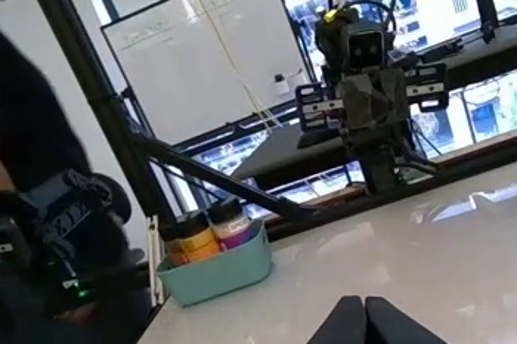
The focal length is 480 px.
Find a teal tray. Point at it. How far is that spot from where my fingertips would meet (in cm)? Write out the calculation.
Where the fingertips would meet: pixel (369, 316), depth: about 10.9 cm
Teal tray: pixel (210, 278), depth: about 63.4 cm
Forward = object depth - fingertip depth = 63.4 - 10.9 = 52.5 cm
Right of the fingertips: about -15.9 cm
Down from the fingertips: about 3.9 cm
Straight-line distance = sqrt(forward^2 + right^2 + down^2) = sqrt(52.5^2 + (-15.9)^2 + 3.9^2) = 55.0 cm
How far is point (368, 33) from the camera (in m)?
0.560
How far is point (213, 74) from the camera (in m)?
3.349
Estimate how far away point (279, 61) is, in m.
3.326
